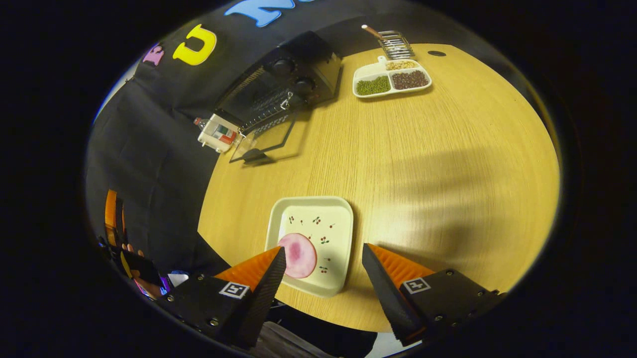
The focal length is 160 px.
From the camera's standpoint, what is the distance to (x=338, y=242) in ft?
0.640

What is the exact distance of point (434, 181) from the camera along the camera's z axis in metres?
0.158

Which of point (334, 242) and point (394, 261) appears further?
point (334, 242)

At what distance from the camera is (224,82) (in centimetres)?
47.4

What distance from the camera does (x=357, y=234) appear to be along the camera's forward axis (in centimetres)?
19.0

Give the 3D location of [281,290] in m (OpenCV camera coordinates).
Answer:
(-0.065, 0.209, 0.210)

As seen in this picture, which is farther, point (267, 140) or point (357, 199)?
point (267, 140)

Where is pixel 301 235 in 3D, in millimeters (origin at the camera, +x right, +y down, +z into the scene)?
(-27, 92, 229)

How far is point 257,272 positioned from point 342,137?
0.254 m

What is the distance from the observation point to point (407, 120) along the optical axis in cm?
20.5

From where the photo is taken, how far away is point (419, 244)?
0.142 metres

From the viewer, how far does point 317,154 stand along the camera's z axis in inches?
11.25

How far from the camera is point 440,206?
14.4 centimetres

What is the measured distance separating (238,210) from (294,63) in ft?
1.348

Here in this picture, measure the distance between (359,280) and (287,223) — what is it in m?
0.153

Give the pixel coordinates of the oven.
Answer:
(279, 82)

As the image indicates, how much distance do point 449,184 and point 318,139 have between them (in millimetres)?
242

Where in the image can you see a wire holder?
[395, 46]

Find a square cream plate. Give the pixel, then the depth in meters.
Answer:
(331,218), 0.216 meters

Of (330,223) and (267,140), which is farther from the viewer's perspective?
(267,140)
